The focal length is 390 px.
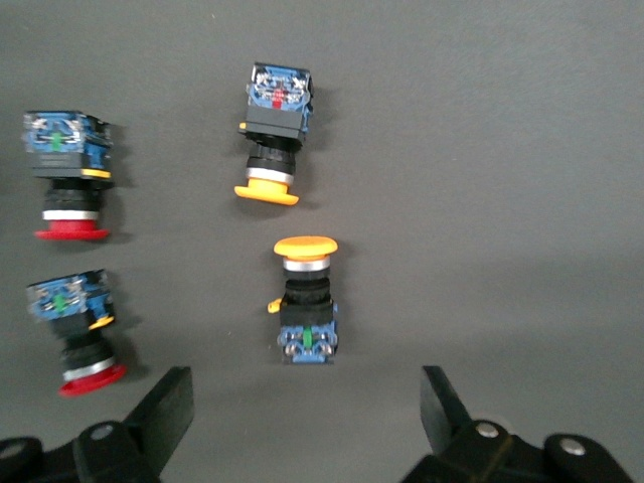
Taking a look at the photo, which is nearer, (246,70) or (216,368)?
(246,70)

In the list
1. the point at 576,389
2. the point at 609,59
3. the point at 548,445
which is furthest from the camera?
the point at 576,389

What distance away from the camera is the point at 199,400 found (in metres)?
0.277

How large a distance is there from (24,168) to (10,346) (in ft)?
0.420

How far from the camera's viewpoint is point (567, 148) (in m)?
0.246

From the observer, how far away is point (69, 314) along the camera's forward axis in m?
0.244

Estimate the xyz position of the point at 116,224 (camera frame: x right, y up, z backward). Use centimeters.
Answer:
(-14.2, 1.2, -26.4)

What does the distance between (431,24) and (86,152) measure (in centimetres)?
22.6

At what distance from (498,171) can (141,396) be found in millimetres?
292

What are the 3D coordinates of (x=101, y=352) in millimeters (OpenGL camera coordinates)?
(-148, -73, -256)

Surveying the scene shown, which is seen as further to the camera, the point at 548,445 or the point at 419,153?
the point at 419,153

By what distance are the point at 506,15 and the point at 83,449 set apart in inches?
11.61

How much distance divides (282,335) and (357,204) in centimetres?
9.6

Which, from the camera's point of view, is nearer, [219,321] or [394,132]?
[394,132]

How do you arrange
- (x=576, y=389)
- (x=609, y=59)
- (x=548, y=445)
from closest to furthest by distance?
1. (x=548, y=445)
2. (x=609, y=59)
3. (x=576, y=389)

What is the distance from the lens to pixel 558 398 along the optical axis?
0.874ft

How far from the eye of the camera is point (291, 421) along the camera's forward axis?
27.6 centimetres

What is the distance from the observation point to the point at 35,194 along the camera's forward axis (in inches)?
10.38

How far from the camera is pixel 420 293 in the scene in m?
0.262

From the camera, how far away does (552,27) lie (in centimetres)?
23.8

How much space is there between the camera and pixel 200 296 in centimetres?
26.8

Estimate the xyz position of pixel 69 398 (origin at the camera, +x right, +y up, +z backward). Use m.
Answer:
(-0.186, -0.114, -0.281)

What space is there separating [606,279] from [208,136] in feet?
0.914
